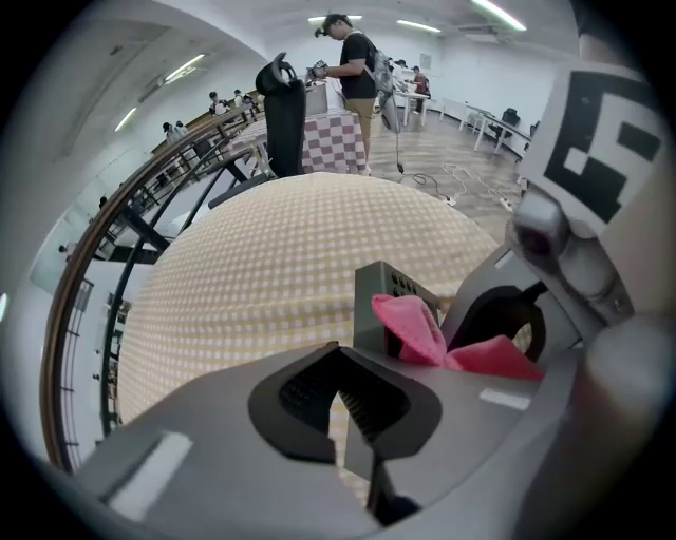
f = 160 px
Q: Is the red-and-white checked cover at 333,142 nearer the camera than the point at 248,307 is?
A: no
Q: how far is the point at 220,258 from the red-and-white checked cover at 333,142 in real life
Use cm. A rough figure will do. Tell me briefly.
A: Best guess: 138cm.
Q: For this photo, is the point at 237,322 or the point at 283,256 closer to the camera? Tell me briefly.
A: The point at 237,322, it seems.
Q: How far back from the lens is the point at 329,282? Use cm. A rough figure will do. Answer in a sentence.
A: The depth is 26cm.
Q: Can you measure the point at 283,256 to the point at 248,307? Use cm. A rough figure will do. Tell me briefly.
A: About 11cm, straight-line.
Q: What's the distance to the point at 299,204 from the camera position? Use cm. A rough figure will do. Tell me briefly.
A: Maybe 37cm.
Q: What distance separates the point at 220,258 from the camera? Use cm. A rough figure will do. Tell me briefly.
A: Looks like 31cm.
